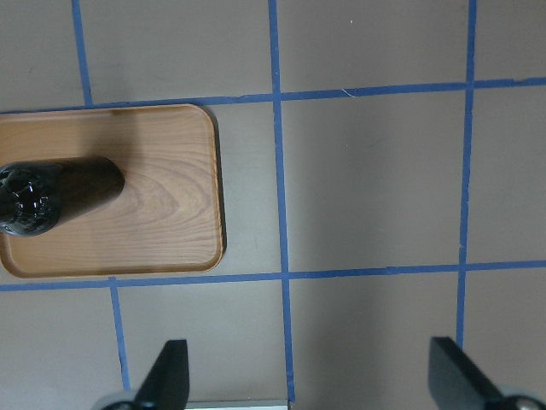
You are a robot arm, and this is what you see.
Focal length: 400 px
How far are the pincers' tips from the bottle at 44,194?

312 mm, roughly.

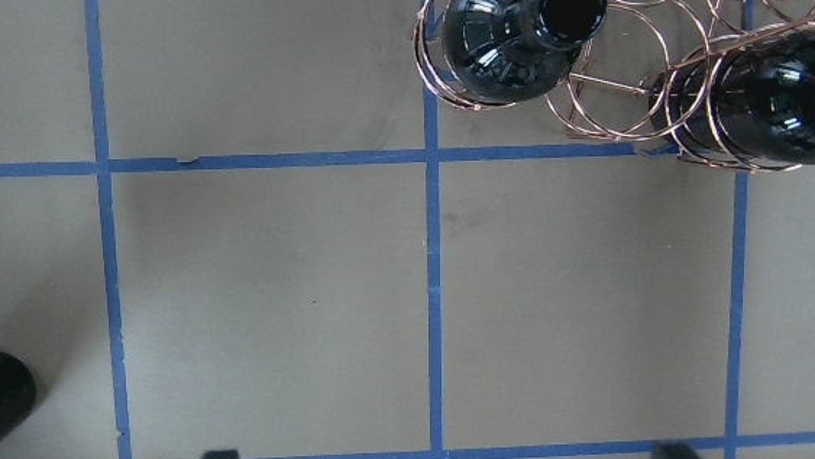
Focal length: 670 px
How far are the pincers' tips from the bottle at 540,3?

170 mm, roughly.

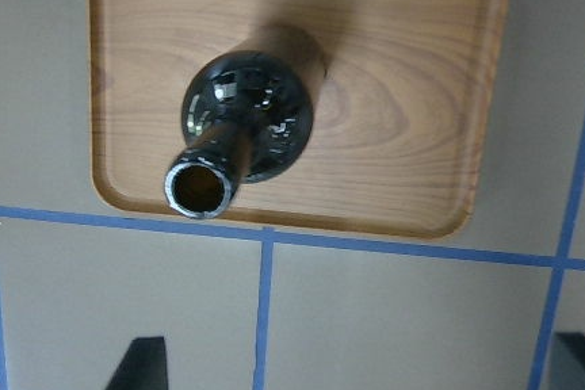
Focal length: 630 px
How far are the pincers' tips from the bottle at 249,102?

171 mm, roughly.

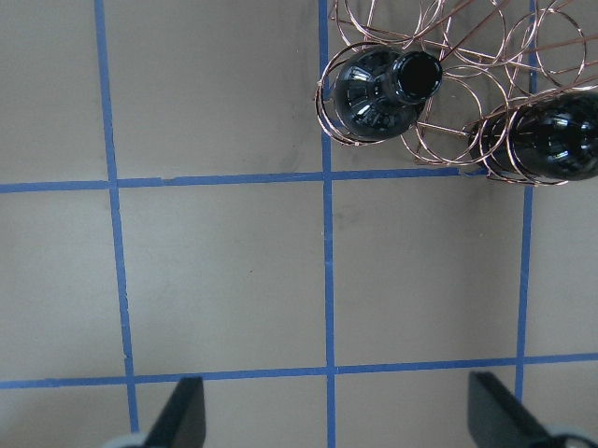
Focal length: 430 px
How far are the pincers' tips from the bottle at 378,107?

217 mm, roughly.

